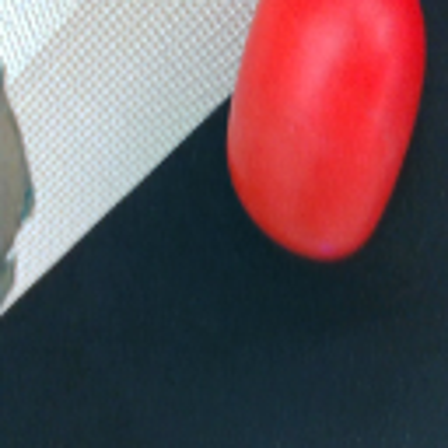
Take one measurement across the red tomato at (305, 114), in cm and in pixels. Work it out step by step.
Physical size ≈ 4.2 cm
Endpoints: (236, 97), (406, 140)
Size in pixels = √((406 − 236)² + (140 − 97)²) = 175 px
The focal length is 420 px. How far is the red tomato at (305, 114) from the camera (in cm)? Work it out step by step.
Distance from the camera = focal length × physical size ÷ size in pixels = 420 × 4.2 ÷ 175 = 10.1 cm
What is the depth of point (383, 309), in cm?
16.8
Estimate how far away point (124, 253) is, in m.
0.16
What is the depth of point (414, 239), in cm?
15.7
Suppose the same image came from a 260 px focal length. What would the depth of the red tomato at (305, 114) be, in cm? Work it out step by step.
Distance from the camera = focal length × physical size ÷ size in pixels = 260 × 4.2 ÷ 175 = 6.2 cm
